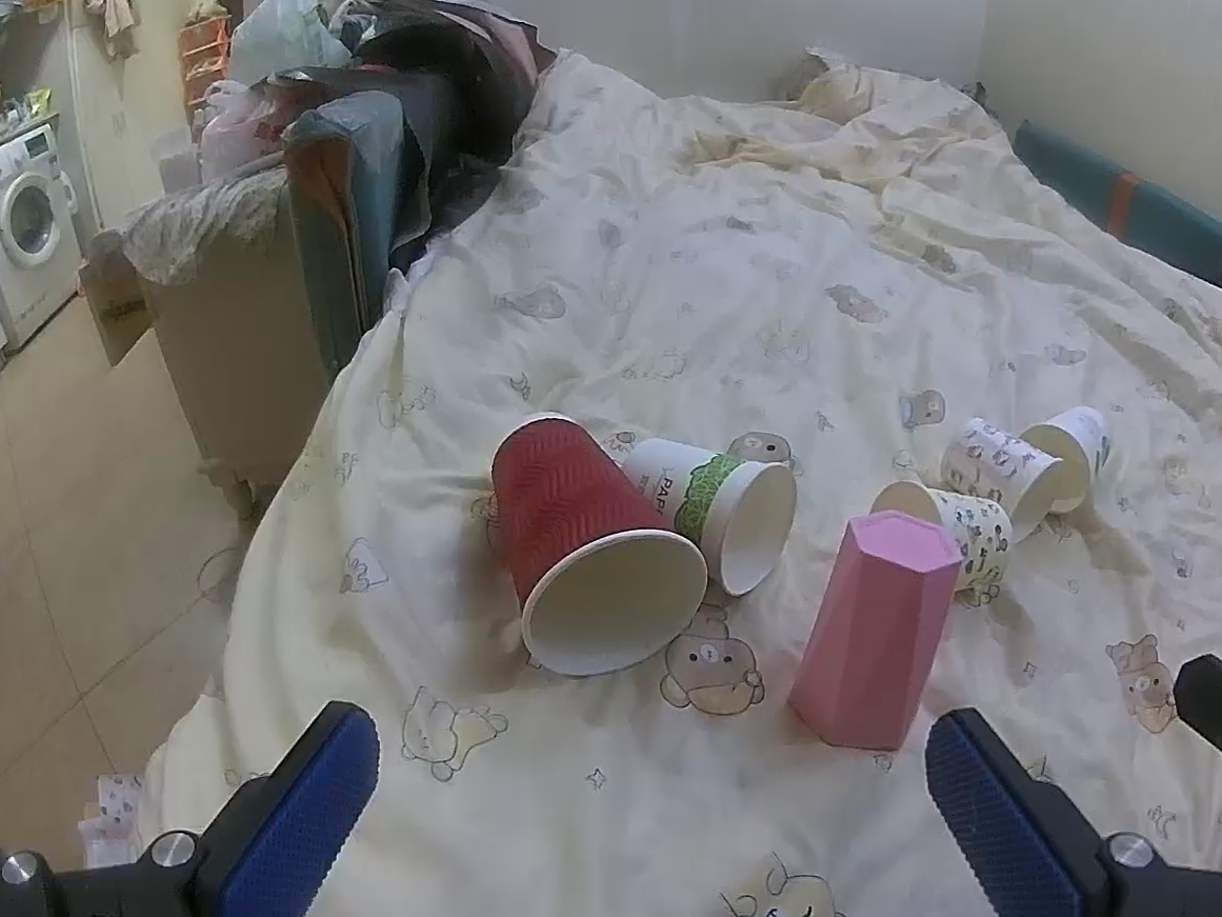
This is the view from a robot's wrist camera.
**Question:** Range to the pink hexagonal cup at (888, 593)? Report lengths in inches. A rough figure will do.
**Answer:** Roughly 10 inches.

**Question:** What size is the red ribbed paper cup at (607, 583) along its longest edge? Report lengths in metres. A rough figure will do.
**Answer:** Roughly 0.12 metres.

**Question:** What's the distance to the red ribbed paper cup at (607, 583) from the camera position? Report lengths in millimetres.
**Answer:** Roughly 278 millimetres.

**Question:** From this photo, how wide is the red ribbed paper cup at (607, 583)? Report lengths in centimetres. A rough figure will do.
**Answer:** Roughly 7 centimetres.

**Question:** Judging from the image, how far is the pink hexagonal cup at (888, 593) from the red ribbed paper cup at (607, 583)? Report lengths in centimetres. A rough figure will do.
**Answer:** Roughly 12 centimetres.

